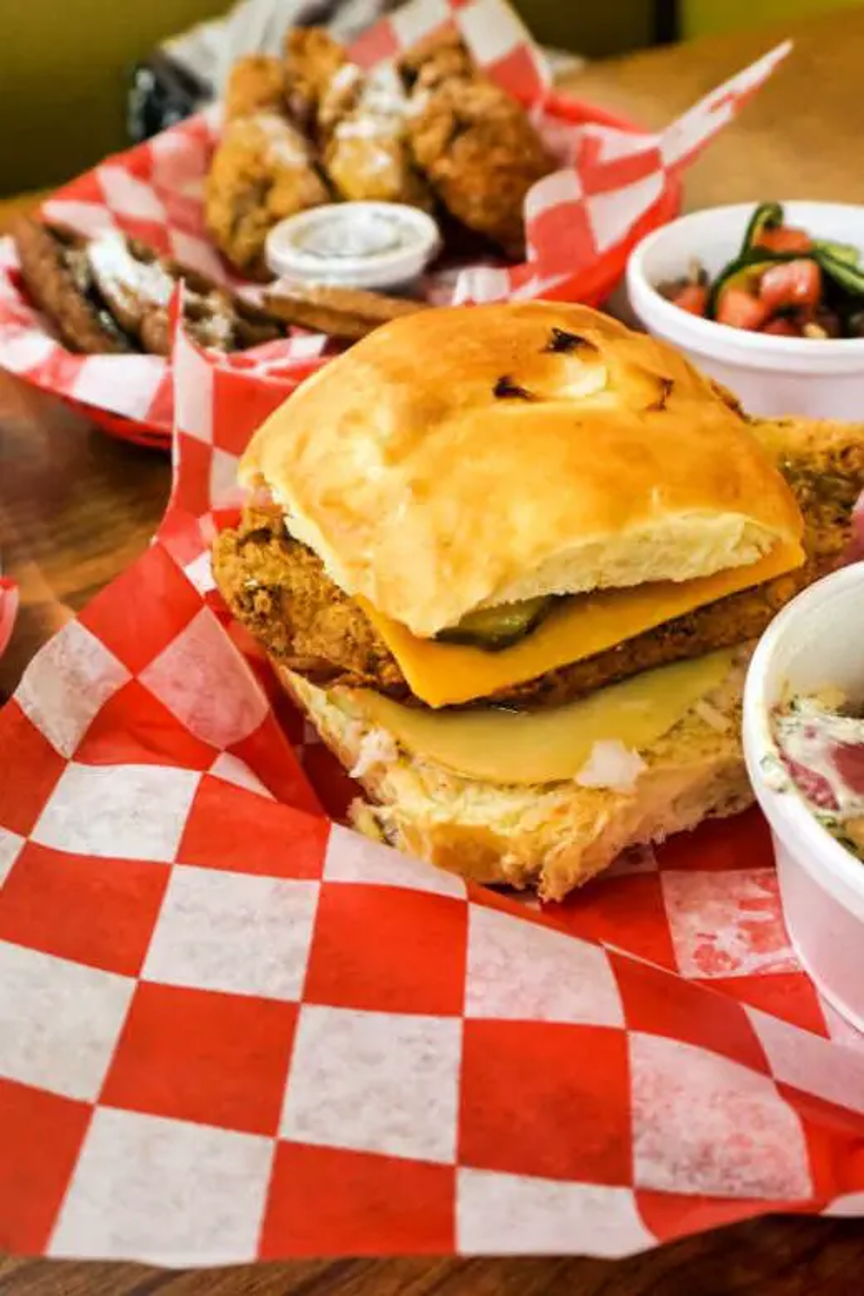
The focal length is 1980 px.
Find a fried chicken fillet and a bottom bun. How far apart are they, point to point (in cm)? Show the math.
Fried chicken fillet: pixel (472, 143), depth ≈ 62.8 cm
Bottom bun: pixel (537, 811), depth ≈ 42.4 cm
Gap in the image plane ≈ 19.5 cm
Depth gap = 62.8 - 42.4 = 20.4 cm
Straight-line distance = √(gap in the image plane² + depth gap²) = √(19.5² + 20.4²) = 28.2 cm
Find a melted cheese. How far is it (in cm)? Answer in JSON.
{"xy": [564, 633], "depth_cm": 42.1}
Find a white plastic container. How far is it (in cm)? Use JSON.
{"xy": [354, 246], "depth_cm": 62.1}
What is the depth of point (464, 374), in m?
0.435
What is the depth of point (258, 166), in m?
0.647
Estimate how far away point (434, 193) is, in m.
0.649
